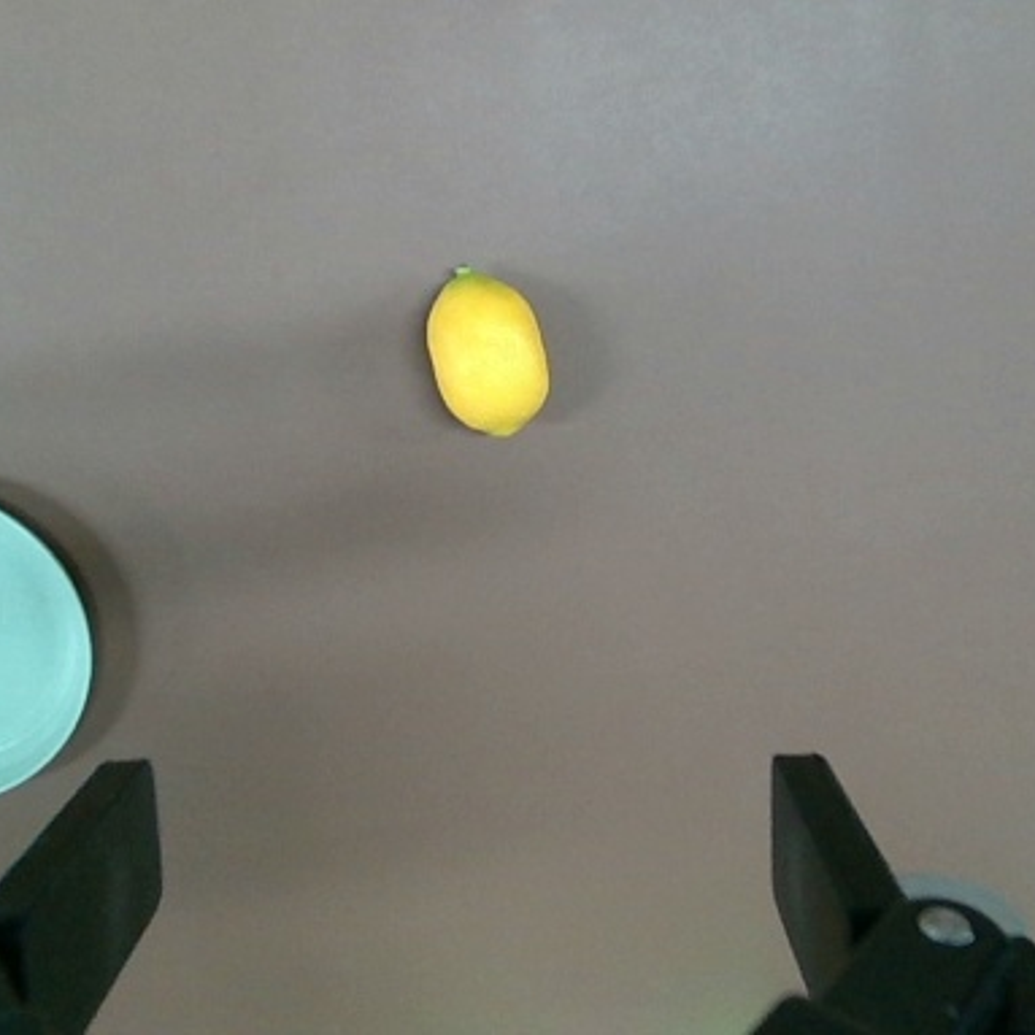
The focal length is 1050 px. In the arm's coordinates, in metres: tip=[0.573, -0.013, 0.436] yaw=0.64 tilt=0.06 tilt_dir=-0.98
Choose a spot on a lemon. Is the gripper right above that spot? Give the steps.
Lemon: at (485, 333)
Spot straight below the gripper: (510, 372)
Error right in the image: about -0.012 m
Error up in the image: about 0.020 m
Image right, in the arm's axes = (cos(yaw), sin(yaw)) = (cos(0.64), sin(0.64)) = (0.802, 0.597)
Image up, in the arm's axes = (-sin(yaw), cos(yaw)) = (-0.597, 0.802)
Move = error right * image right + error up * image up = -0.012 * (0.802, 0.597) + 0.020 * (-0.597, 0.802) = (-0.022, 0.009) m
Goal = tip + move = (0.573, -0.013) + (-0.022, 0.009) = (0.551, -0.004) m
Length of the move = sqrt((-0.022)^2 + 0.009^2) = 0.024 m
Lined up (within 0.02 m)? 0.024 >= 0.02, so no
